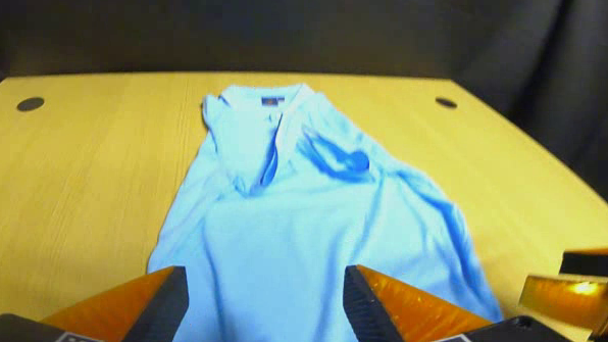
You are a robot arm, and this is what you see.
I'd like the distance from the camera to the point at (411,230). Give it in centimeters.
33 centimeters
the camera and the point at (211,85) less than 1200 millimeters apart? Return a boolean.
True
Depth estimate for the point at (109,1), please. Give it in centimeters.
40 centimeters
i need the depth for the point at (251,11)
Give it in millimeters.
506 millimeters
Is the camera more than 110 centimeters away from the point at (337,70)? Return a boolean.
False
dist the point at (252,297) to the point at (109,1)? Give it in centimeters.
53 centimeters
